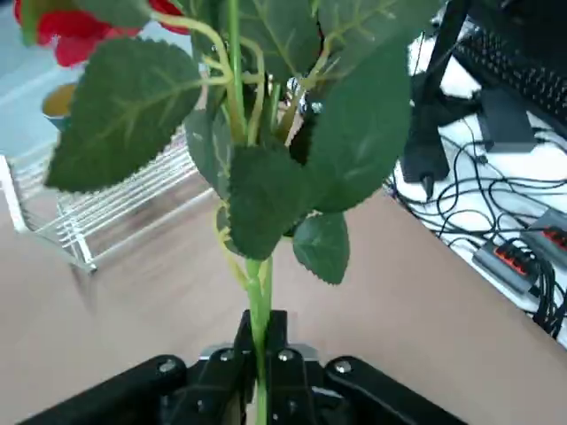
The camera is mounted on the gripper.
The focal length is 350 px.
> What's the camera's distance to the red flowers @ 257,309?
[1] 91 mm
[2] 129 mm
[2] 129 mm
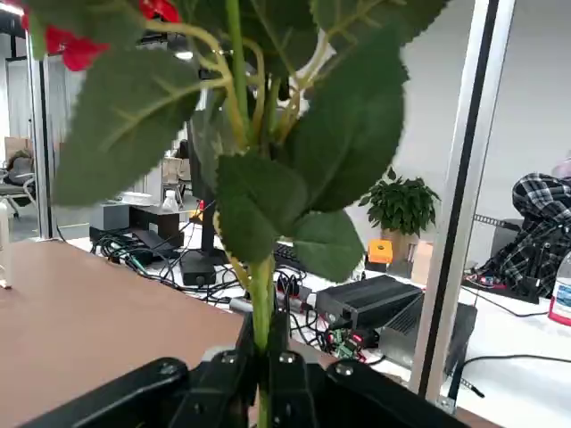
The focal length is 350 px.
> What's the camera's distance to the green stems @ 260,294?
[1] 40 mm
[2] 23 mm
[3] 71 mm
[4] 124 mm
[4] 124 mm
